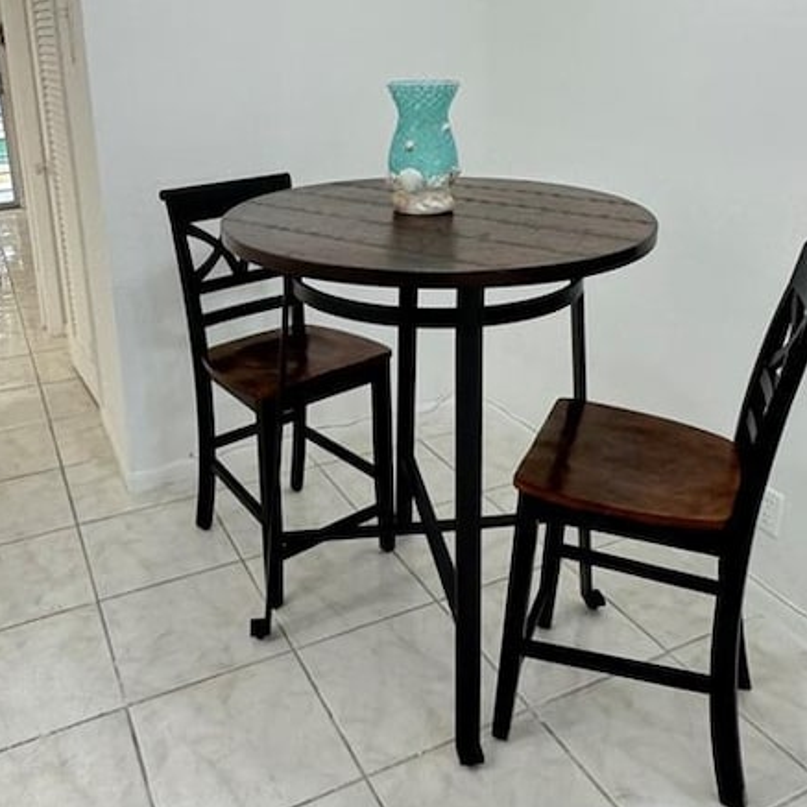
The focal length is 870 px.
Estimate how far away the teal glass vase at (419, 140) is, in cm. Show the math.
Endpoints: (425, 79), (425, 217)
Real size: about 29.3 cm
Apparent size = 217 - 79 = 138 px
Distance = focal length * real size / apparent size = 870 * 29.3 / 138 = 184.7 cm
